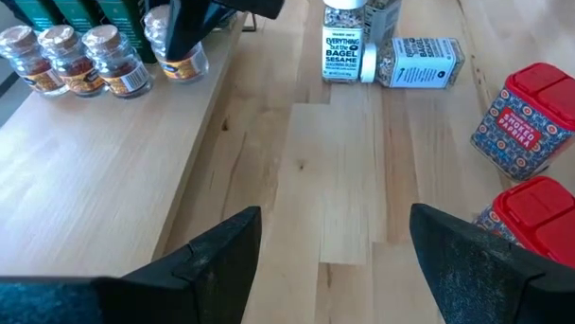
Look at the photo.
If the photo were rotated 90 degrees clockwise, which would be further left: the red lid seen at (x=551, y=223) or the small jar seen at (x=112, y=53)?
the red lid

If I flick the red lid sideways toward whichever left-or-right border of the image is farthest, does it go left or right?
left

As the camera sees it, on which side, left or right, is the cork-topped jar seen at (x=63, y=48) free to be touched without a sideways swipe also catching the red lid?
left

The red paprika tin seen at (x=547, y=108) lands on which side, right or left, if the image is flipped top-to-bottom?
right

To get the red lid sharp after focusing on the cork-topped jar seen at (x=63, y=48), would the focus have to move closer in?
yes

